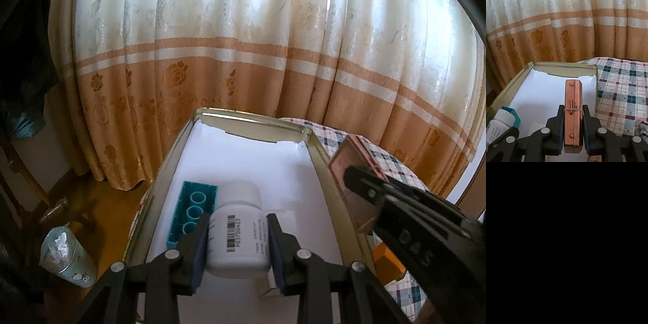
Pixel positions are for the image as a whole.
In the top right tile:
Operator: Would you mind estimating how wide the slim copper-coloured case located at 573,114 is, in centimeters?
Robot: 1.6 cm.
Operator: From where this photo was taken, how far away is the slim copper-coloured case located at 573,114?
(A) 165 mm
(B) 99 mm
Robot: B
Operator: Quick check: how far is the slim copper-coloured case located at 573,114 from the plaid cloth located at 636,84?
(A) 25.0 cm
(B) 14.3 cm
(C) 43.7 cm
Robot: A
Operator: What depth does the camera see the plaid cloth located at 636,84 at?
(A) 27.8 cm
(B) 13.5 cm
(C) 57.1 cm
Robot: A
